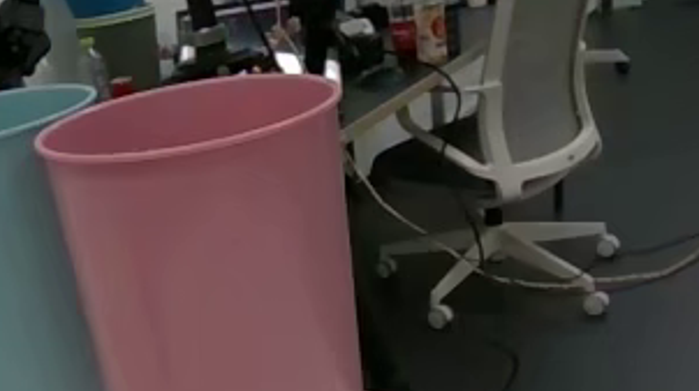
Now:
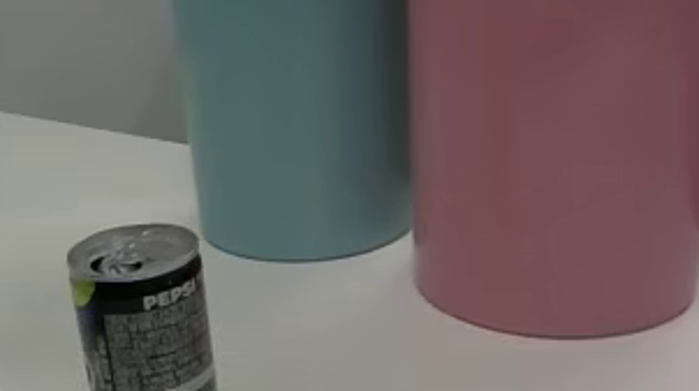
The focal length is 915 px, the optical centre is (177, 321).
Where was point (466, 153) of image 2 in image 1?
[129, 380]
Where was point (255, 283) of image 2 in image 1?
out of view
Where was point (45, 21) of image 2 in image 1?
out of view
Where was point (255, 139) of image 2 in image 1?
out of view
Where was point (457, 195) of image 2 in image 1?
out of view
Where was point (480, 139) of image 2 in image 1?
[135, 370]
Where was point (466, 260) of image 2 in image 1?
out of view
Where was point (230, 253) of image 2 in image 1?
out of view
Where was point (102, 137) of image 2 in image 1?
out of view
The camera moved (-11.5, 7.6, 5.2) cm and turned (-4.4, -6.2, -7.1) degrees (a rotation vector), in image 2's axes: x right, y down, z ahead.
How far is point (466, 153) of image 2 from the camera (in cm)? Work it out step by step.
In image 1: (129, 380)
Lens distortion: small
With the camera's turn undone = (129, 380) rotated by (4.4, 6.2, 7.1) degrees = (225, 310)
Disparity in x = 225 - 466 = -241 px
Pixels from centre = 225 - 177 = 48 px
Depth = (focal length * move right - pixels from centre * move ahead) / disparity = (915 * (-11.5) - 48 * 5.2) / (-241) = (-10522.5 - 249.6) / (-241) = -10772.1 / (-241) = 44.7 cm
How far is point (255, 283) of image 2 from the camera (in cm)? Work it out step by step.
In image 1: out of view, so can't triangulate
Depth: about 55.9 cm
